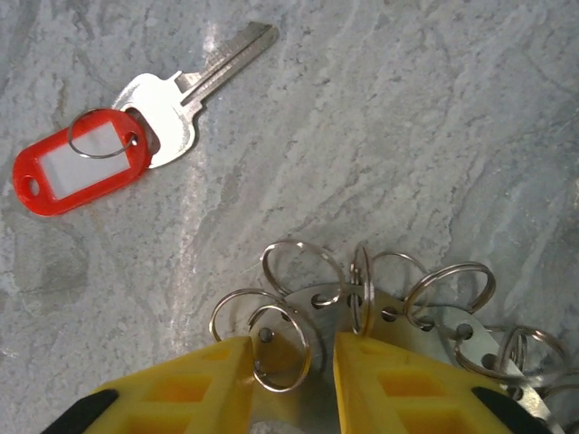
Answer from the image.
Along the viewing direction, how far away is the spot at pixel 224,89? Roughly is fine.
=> 0.10 m
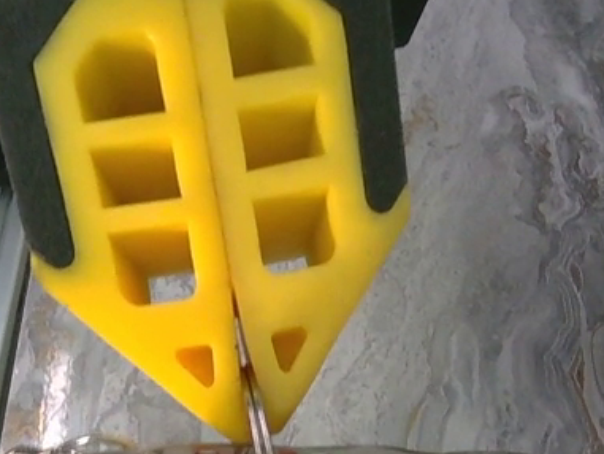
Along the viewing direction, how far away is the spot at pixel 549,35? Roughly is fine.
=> 0.42 m
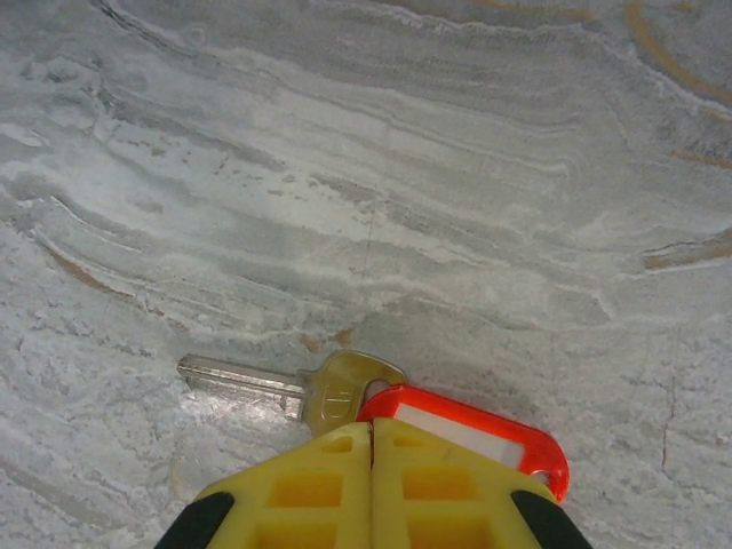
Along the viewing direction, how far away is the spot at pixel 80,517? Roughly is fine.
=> 0.11 m
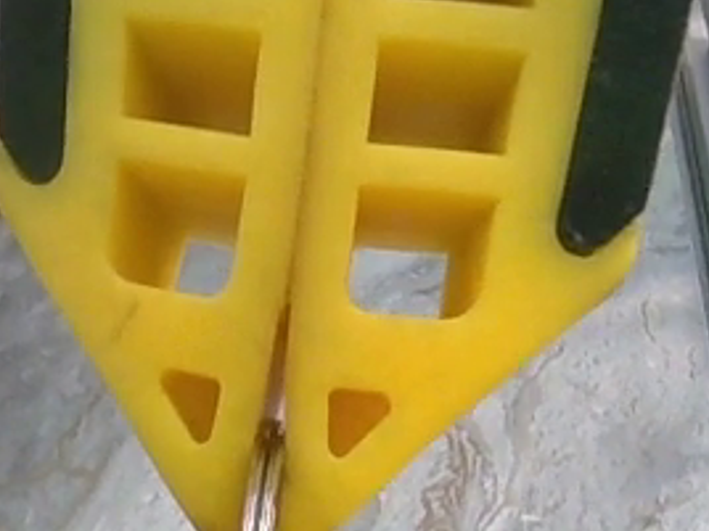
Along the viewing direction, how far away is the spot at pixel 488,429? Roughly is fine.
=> 0.34 m
